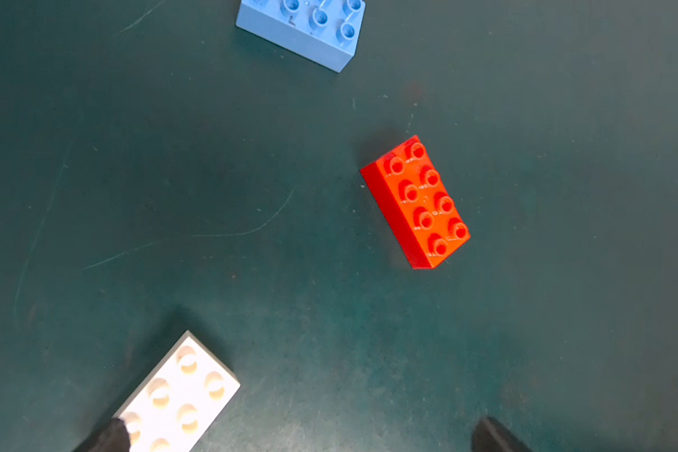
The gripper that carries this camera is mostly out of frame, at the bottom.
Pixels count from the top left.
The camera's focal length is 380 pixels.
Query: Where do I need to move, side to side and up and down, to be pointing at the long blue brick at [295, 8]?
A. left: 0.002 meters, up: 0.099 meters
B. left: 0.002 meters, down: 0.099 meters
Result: A
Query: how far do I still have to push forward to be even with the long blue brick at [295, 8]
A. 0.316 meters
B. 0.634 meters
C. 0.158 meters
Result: C
